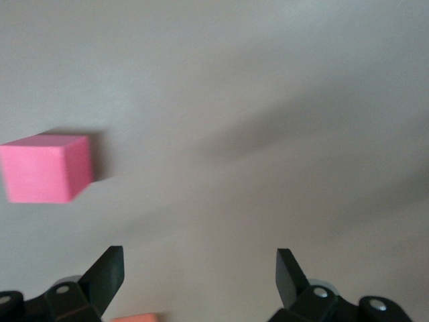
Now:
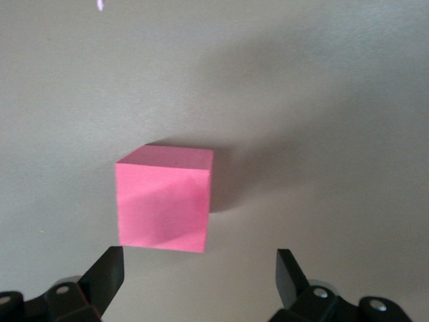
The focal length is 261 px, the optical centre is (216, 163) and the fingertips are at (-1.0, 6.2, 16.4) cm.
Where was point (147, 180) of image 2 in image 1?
[22, 156]
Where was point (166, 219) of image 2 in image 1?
[39, 182]
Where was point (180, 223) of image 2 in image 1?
[49, 184]
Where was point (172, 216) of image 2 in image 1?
[42, 180]
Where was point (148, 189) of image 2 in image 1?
[23, 162]
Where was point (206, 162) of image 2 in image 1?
[69, 143]
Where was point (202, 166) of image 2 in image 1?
[61, 145]
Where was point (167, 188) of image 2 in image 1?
[35, 160]
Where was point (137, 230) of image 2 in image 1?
[21, 191]
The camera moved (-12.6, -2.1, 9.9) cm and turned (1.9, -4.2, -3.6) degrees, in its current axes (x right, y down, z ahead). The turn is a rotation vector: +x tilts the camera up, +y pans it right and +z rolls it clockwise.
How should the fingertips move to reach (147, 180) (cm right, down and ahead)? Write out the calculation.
Same point in image 1: (22, 156)
Lens distortion: small
With the camera's turn undone = (22, 156) rotated by (-1.9, 4.2, 3.6) degrees = (51, 154)
Disparity in x = 51 - 147 = -96 px
Pixels from centre = 51 - 216 = -165 px
Depth = (focal length · move right - pixels from centre · move ahead) / disparity = (261 · (-12.6) - (-165) · 9.9) / (-96) = (-3288.6 - (-1633.5)) / (-96) = -1655.1 / (-96) = 17.2 cm
Right of the camera = (x - centre x) · depth / focal length = (147 - 216) · 17.2 / 261 = -4.5 cm
Down from the camera = (y - centre y) · depth / focal length = (180 - 163) · 17.2 / 261 = 1.1 cm
Offset = (right, down, depth) - fingertips = (-4.5, 1.1, 17.2) - (-1.0, 6.2, 16.4) = (-3.5, -5.1, 0.8) cm
Between the fingers? no
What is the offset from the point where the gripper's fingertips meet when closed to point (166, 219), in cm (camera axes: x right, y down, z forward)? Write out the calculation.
Same point in image 1: (39, 182)
Lens distortion: small
With the camera's turn undone = (39, 182) rotated by (-1.9, 4.2, 3.6) degrees = (64, 180)
Disparity in x = 64 - 166 = -102 px
Pixels from centre = 64 - 216 = -152 px
Depth = (focal length · move right - pixels from centre · move ahead) / disparity = (261 · (-12.6) - (-152) · 9.9) / (-102) = (-3288.6 - (-1504.8)) / (-102) = -1783.8 / (-102) = 17.5 cm
Right of the camera = (x - centre x) · depth / focal length = (166 - 216) · 17.5 / 261 = -3.4 cm
Down from the camera = (y - centre y) · depth / focal length = (219 - 163) · 17.5 / 261 = 3.8 cm
Offset = (right, down, depth) - fingertips = (-3.4, 3.8, 17.5) - (-1.0, 6.2, 16.4) = (-2.4, -2.4, 1.1) cm
Between the fingers? no
